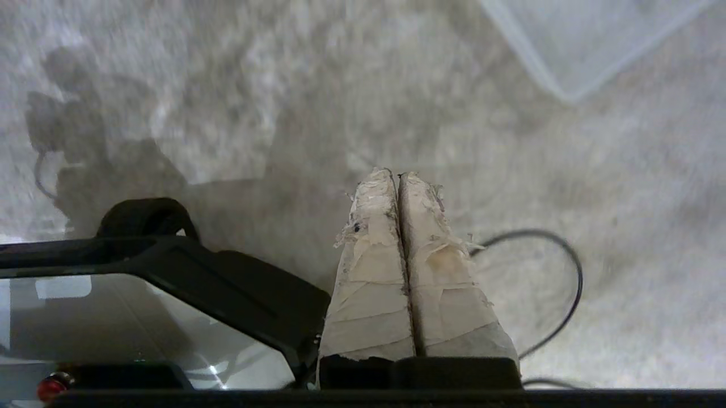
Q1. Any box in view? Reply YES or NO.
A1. YES.

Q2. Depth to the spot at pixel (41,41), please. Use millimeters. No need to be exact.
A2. 483 mm.

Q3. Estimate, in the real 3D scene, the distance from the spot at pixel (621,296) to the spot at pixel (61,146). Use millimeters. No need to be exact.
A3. 870 mm.

